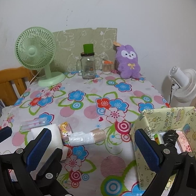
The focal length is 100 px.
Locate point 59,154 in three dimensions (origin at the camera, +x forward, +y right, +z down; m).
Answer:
(0.098, -0.044, 0.066)

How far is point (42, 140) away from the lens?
81mm

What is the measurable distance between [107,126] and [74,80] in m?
0.349

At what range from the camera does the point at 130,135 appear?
0.776 feet

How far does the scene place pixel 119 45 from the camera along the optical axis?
21.56 inches

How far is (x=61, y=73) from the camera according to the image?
0.578 meters

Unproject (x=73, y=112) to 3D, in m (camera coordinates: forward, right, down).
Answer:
(0.330, -0.081, 0.049)

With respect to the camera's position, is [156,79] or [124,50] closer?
[124,50]

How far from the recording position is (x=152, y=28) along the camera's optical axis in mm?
489

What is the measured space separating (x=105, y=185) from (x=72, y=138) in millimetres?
137

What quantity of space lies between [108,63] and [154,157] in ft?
1.720

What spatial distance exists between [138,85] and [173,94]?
0.399 meters

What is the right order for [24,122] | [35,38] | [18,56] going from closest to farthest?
1. [24,122]
2. [35,38]
3. [18,56]

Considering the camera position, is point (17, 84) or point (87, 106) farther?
point (17, 84)

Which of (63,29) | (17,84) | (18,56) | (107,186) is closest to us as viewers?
(107,186)

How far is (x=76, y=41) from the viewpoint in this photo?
0.536m

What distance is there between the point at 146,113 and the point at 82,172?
0.607 feet

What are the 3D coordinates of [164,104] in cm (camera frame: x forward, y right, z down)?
(35.8, 27.8, 2.4)

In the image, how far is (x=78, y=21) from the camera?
464 mm

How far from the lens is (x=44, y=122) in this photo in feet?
0.901

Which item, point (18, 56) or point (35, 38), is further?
point (18, 56)

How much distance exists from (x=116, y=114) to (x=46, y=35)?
41.5cm

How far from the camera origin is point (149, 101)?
37.4cm
